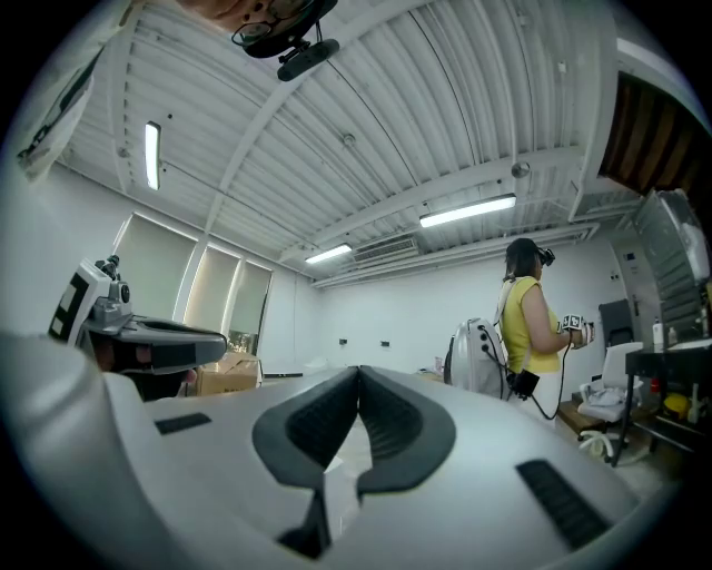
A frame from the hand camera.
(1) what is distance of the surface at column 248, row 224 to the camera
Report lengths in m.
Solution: 2.77 meters
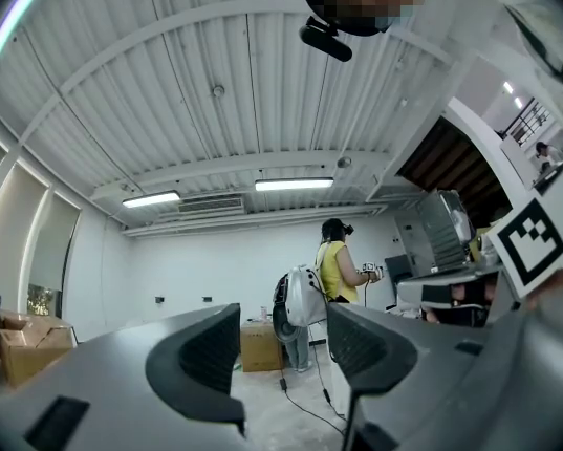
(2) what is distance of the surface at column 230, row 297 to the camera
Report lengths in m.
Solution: 2.89 meters
